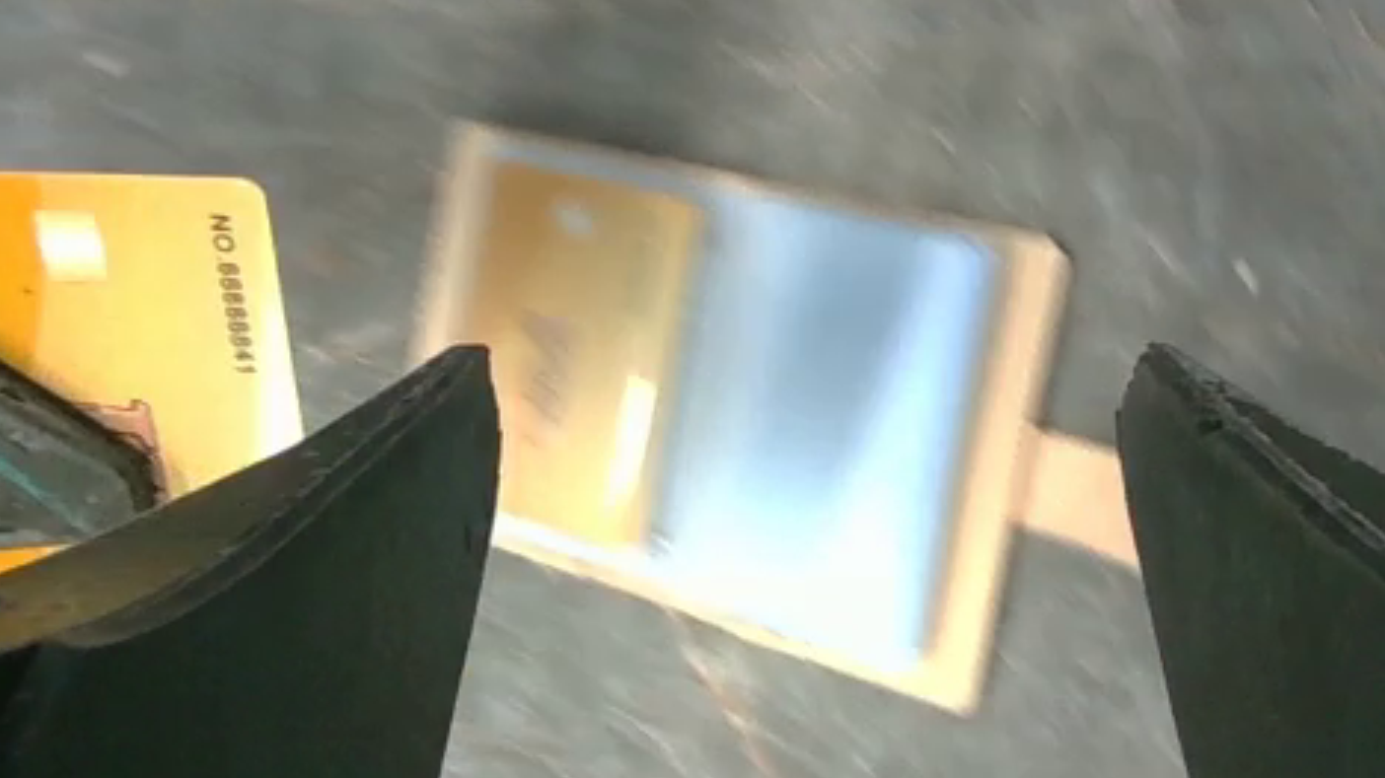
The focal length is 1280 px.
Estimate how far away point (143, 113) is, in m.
0.383
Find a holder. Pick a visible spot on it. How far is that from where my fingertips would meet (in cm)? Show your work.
Where the fingertips would meet: at (808, 370), depth ≈ 15.0 cm
Holder: at (847, 400), depth ≈ 28.6 cm
Forward = object depth − fingertip depth = 28.6 − 15.0 = 13.6 cm
Right of the fingertips ≈ 0.7 cm
Down from the fingertips ≈ 2.2 cm
Straight-line distance = √(forward² + right² + down²) = √(13.6² + 0.7² + 2.2²) = 13.8 cm
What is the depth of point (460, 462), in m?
0.131
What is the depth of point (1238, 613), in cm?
10.7
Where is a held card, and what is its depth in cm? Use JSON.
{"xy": [122, 297], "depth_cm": 18.1}
